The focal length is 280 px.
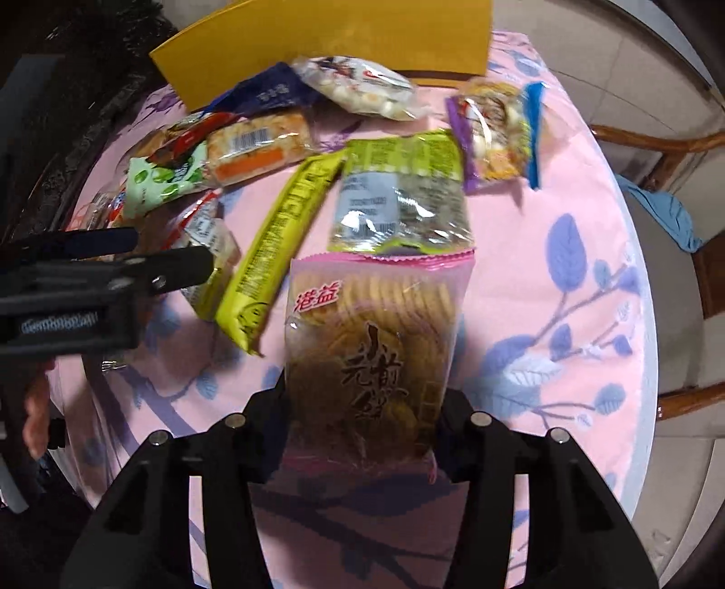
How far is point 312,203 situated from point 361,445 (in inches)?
5.03

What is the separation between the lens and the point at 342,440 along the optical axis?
8.8cm

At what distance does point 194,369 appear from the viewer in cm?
14.7

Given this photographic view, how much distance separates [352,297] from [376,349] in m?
0.021

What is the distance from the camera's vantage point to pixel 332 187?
6.80 inches

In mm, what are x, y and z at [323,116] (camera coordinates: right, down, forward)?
(-31, -156, 203)

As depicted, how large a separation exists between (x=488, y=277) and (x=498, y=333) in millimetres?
31

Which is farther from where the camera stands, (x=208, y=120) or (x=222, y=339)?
(x=208, y=120)

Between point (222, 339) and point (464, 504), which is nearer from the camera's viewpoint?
point (464, 504)

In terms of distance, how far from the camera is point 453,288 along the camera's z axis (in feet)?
0.341

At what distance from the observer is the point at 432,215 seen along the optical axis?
0.139 m

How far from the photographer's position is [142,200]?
162mm

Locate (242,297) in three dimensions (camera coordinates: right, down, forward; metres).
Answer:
(-0.058, 0.000, 0.129)

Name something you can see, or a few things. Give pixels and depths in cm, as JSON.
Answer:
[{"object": "round table", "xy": [567, 254], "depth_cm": 13.4}, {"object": "pink-topped cracker pack", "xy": [376, 345], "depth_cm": 9.4}]

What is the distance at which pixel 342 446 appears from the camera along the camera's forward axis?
8.8cm

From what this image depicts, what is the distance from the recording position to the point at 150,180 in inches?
6.76

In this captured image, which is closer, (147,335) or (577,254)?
(577,254)

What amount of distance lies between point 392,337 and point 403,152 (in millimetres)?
119
